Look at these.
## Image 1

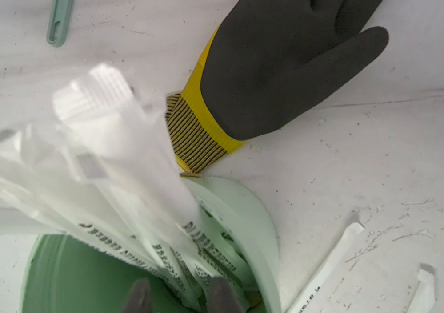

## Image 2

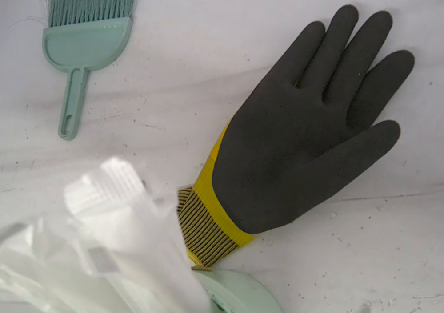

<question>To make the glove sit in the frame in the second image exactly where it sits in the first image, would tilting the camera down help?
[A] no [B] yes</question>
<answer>[B] yes</answer>
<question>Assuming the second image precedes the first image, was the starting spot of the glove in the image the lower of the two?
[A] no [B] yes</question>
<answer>[B] yes</answer>
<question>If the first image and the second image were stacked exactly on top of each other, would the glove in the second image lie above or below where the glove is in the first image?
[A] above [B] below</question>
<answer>[B] below</answer>
